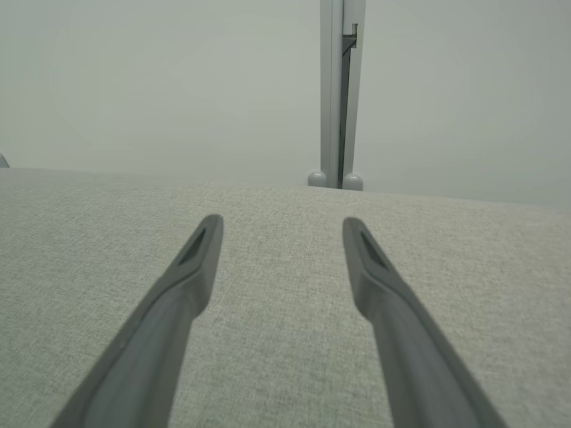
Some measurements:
Q: what is distance of the surface at x=230, y=4 to the camera
Use cm. Digits only.
A: 49.6
Q: From where this photo was taken, how far away is the surface at x=259, y=270 in cm? Digits only.
A: 20.9
Q: From the camera, how far is the surface at x=101, y=28 in cm? Digits only.
A: 58.1
Q: Let me know how far beyond the surface at x=522, y=372 the surface at x=307, y=17 sits along the viewing direction. Use cm. Digits only.
A: 33.5
